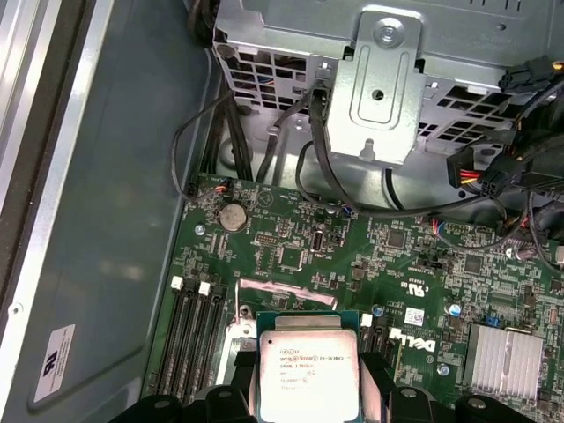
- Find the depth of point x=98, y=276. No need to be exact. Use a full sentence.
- The image puts point x=98, y=276 at a depth of 17 centimeters.
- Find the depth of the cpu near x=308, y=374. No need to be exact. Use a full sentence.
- The image puts the cpu near x=308, y=374 at a depth of 15 centimeters.
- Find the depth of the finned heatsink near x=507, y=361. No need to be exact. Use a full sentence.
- The image puts the finned heatsink near x=507, y=361 at a depth of 24 centimeters.
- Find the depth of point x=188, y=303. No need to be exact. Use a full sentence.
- The image puts point x=188, y=303 at a depth of 26 centimeters.
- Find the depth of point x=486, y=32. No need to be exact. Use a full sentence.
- The image puts point x=486, y=32 at a depth of 19 centimeters.
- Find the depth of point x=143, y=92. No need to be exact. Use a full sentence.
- The image puts point x=143, y=92 at a depth of 18 centimeters.
